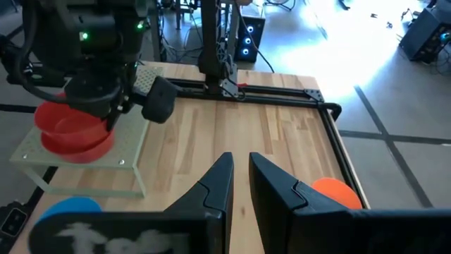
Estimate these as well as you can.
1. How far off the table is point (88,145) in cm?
approx. 17.6 cm
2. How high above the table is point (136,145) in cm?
approx. 13.6 cm
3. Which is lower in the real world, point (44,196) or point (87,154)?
point (44,196)
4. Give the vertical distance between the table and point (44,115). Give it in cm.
approx. 20.6 cm
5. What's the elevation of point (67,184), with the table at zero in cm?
approx. 0.0 cm
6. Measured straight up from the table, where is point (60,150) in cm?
approx. 17.7 cm
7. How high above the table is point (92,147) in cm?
approx. 16.9 cm
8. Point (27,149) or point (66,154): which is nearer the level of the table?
point (27,149)
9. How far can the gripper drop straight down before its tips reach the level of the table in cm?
approx. 42.3 cm
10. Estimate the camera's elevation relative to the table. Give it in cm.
approx. 51.6 cm
